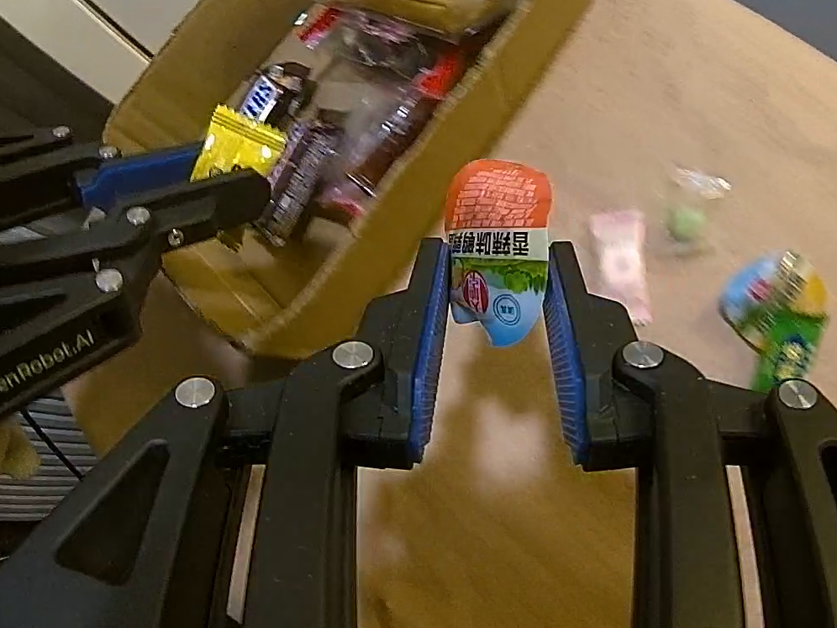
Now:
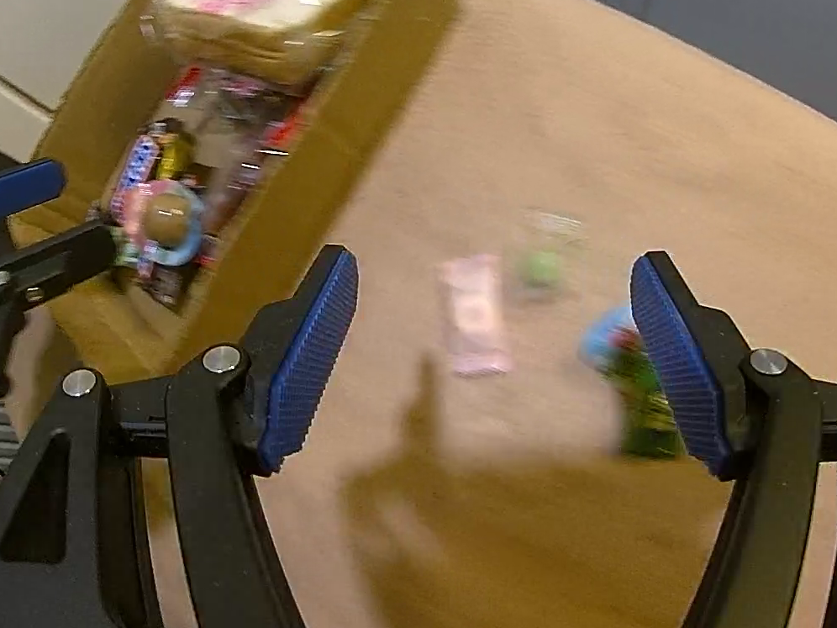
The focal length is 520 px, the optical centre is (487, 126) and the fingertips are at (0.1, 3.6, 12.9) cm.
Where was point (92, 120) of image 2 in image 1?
[203, 57]
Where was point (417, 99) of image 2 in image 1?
[560, 61]
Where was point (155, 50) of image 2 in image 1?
out of view
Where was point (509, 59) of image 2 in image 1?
[646, 32]
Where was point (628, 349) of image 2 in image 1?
[764, 302]
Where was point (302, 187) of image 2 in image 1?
[460, 133]
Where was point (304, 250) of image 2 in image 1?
[444, 198]
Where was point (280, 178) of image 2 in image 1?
[446, 122]
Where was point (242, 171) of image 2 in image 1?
[391, 114]
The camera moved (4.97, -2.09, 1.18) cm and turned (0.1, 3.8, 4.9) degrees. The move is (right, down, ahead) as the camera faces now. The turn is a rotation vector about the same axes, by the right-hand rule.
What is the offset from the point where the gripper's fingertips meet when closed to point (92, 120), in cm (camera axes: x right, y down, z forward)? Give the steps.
Match in image 1: (203, 57)
Lens distortion: too large to triangulate
Depth by eye ≈ 24.2 cm
Right of the camera ≈ -23.3 cm
Down from the camera ≈ -0.3 cm
Offset = (right, down, depth) - fingertips = (-23.3, -0.3, 24.2) - (0.1, 3.6, 12.9) = (-23.4, -3.9, 11.3) cm
Between the fingers? no
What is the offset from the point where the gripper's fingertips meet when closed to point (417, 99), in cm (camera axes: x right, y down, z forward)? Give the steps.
Match in image 1: (560, 61)
Lens distortion: small
Corrected for the turn = (560, 61) rotated by (-0.1, -3.8, -4.9) degrees = (519, 58)
Shift in x = 519 - 417 = 102 px
Pixels from centre = 519 - 487 = 32 px
Depth = (focal length × move right - pixels from centre × move ahead) / shift = (520 × 4.97 - 32 × 1.18) / 102 = (2584.4 - 37.76) / 102 = 2546.64 / 102 = 25.0 cm
Right of the camera = (x - centre x) × depth / focal length = (417 - 487) × 25.0 / 520 = -3.4 cm
Down from the camera = (y - centre y) × depth / focal length = (99 - 126) × 25.0 / 520 = -1.3 cm
Offset = (right, down, depth) - fingertips = (-3.4, -1.3, 25.0) - (0.1, 3.6, 12.9) = (-3.5, -4.9, 12.1) cm
Between the fingers? no
